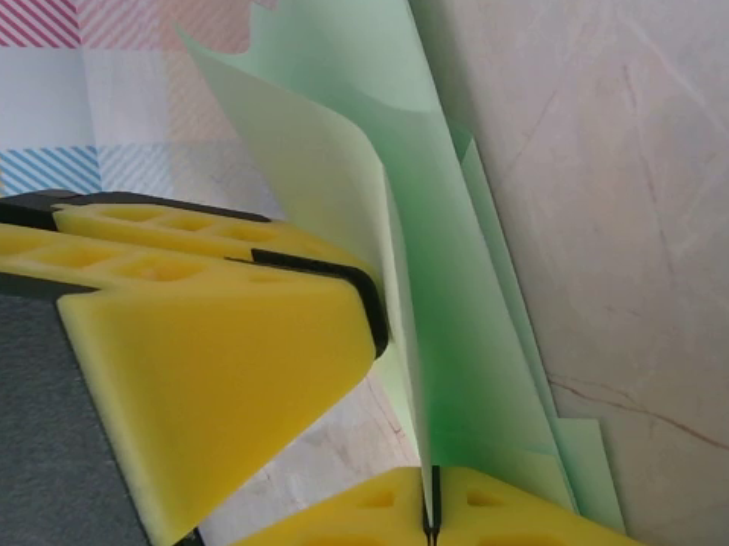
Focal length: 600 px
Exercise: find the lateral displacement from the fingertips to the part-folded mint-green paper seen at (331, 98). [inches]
About 0.7 inches left, I think.

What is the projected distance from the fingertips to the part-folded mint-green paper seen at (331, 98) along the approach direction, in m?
Estimated 0.044 meters.

